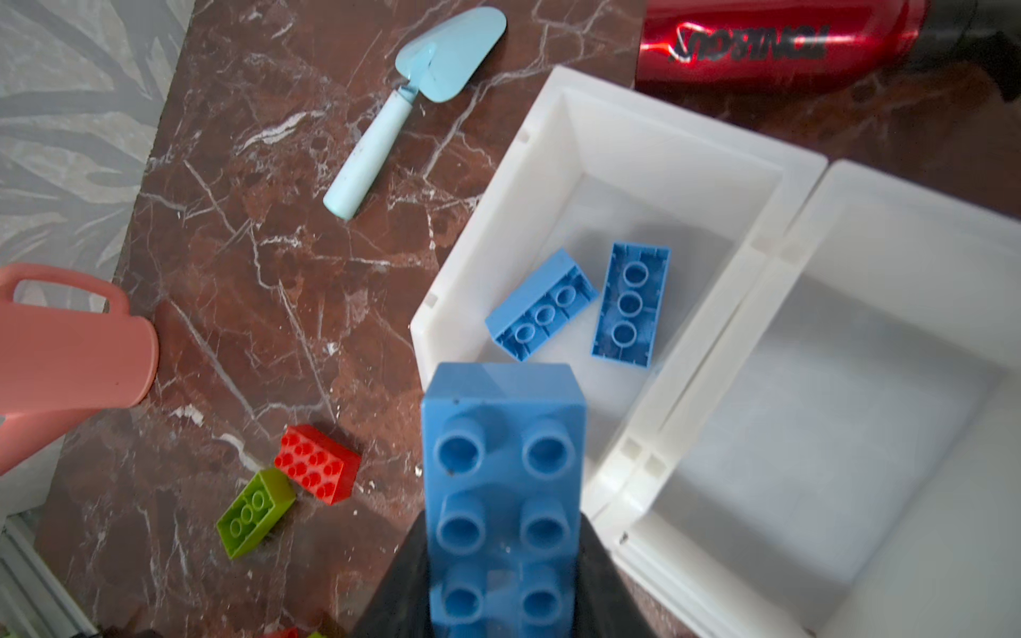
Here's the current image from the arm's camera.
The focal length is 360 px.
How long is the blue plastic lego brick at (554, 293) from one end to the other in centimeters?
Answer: I'd say 6.4 centimetres.
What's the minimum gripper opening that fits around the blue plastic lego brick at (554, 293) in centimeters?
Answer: Approximately 3.5 centimetres.
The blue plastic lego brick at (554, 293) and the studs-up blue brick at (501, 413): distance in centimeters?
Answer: That's roughly 14.5 centimetres.
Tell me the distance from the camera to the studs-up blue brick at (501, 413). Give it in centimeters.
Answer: 6.9 centimetres, roughly.
